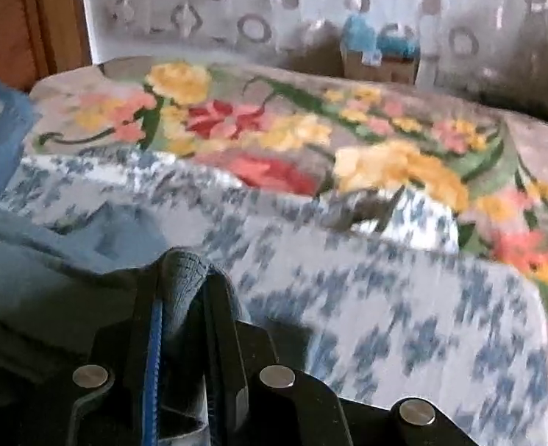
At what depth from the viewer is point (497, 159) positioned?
1.047 m

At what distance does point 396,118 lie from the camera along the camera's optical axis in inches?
45.46

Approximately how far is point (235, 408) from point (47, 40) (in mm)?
1346

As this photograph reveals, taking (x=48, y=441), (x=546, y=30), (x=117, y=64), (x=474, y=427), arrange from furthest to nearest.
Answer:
(x=546, y=30) → (x=117, y=64) → (x=474, y=427) → (x=48, y=441)

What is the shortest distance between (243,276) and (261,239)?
4.5 centimetres

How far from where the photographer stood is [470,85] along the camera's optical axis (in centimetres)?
181.0

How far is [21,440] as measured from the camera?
0.199ft

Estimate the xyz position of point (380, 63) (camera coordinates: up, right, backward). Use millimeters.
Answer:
(589, 423, -1674)

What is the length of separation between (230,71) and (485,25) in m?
1.131

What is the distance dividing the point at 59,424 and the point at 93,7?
2.385 m

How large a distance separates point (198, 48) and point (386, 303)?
1.934 metres

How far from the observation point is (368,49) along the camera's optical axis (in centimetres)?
171.0

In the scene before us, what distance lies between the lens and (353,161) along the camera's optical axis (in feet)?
3.202

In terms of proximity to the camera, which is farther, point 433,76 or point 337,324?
point 433,76

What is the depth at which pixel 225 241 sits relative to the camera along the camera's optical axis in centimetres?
37.5

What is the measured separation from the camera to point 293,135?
104.1 cm

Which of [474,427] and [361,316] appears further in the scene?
[361,316]

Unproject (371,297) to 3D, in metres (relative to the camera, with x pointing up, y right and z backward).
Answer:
(-0.056, 0.074, -0.342)

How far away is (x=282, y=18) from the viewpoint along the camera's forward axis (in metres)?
1.858

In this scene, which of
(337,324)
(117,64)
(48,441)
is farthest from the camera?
(117,64)

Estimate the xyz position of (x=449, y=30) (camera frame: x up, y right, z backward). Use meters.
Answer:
(0.760, 0.756, -1.720)

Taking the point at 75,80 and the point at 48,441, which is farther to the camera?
the point at 75,80

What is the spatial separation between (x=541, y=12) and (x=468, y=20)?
334 millimetres
